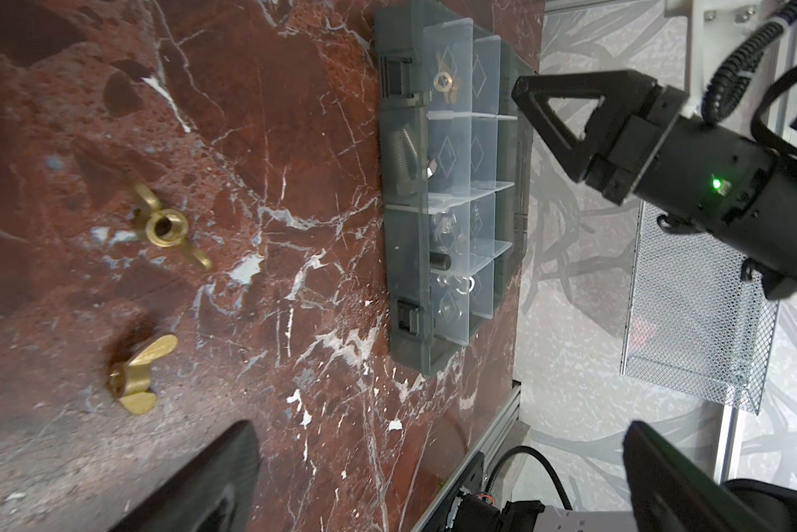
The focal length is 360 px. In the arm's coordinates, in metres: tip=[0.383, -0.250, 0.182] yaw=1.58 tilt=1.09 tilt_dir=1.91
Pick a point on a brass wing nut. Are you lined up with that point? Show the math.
Brass wing nut: pixel (443, 77)
Going straight down, the gripper lands at: (140, 317)
Offset right in the image ~ 0.227 m
Offset up in the image ~ 0.141 m
Image right, in the arm's axes = (cos(yaw), sin(yaw)) = (cos(1.58), sin(1.58)) = (-0.009, 1.000)
Image up, in the arm's axes = (-sin(yaw), cos(yaw)) = (-1.000, -0.009)
Move = offset right * image right + offset up * image up = 0.227 * (-0.009, 1.000) + 0.141 * (-1.000, -0.009) = (-0.143, 0.226) m
Goal = tip + move = (0.383, -0.250) + (-0.143, 0.226) = (0.240, -0.024) m
Distance to move = sqrt((-0.143)**2 + 0.226**2) = 0.267 m
Lined up (within 0.02 m)? 0.267 >= 0.02, so no
